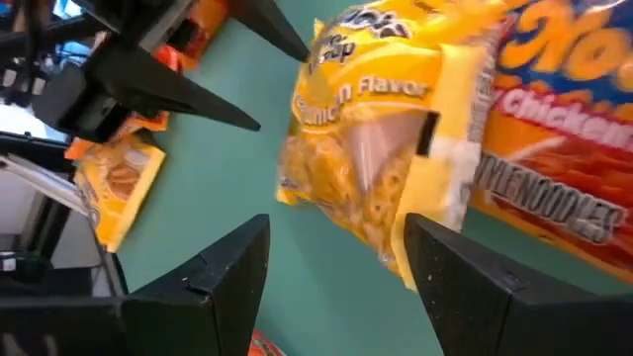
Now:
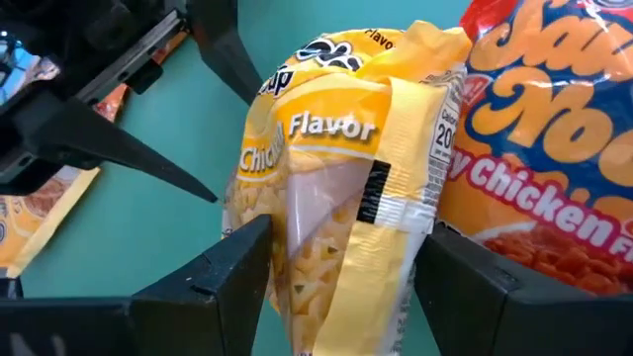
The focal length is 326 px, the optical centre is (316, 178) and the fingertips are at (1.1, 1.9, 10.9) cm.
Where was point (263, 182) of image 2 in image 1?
[326, 134]
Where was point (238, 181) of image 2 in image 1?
[303, 133]
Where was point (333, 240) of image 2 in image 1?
[396, 172]
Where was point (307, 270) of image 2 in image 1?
[380, 194]
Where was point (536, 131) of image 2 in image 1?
[560, 56]
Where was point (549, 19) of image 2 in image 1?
out of view
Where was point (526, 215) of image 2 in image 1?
[555, 132]
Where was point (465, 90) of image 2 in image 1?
[497, 39]
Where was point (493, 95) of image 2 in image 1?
[519, 31]
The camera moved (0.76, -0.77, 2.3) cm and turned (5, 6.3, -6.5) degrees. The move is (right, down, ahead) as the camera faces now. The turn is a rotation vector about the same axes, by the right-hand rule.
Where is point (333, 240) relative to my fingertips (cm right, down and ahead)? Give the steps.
In image 1: (396, 172)
Lens distortion: small
Corrected for the turn = (396, 172) rotated by (-5, -6.3, 6.5) degrees = (358, 207)
Disparity in y = 207 - 240 = -33 px
Pixels from centre = 207 - 178 = 29 px
Depth = (focal length × move down - pixels from centre × move ahead) / disparity = (326 × (-0.77) - 29 × 2.3) / (-33) = (-251.02 - 66.7) / (-33) = -317.72 / (-33) = 9.6 cm
Right of the camera = (x - centre x) × depth / focal length = (333 - 316) × 9.6 / 326 = 0.5 cm
Down from the camera = (y - centre y) × depth / focal length = (240 - 178) × 9.6 / 326 = 1.8 cm
From the fingertips = (right, down, depth) - fingertips = (0.5, 1.8, 9.6) - (1.1, 1.9, 10.9) = (-0.6, -0.1, -1.3) cm
Is that point where the fingertips would close? yes
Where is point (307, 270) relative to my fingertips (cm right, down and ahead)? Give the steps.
In image 1: (380, 194)
Lens distortion: small
Corrected for the turn = (380, 194) rotated by (-5, -6.3, 6.5) degrees = (340, 227)
Disparity in y = 227 - 270 = -43 px
Pixels from centre = 227 - 178 = 49 px
Depth = (focal length × move down - pixels from centre × move ahead) / disparity = (326 × (-0.77) - 49 × 2.3) / (-43) = (-251.02 - 112.7) / (-43) = -363.72 / (-43) = 8.5 cm
Right of the camera = (x - centre x) × depth / focal length = (307 - 316) × 8.5 / 326 = -0.2 cm
Down from the camera = (y - centre y) × depth / focal length = (270 - 178) × 8.5 / 326 = 2.4 cm
From the fingertips = (right, down, depth) - fingertips = (-0.2, 2.4, 8.5) - (1.1, 1.9, 10.9) = (-1.3, 0.5, -2.4) cm
Is that point where the fingertips would close? yes
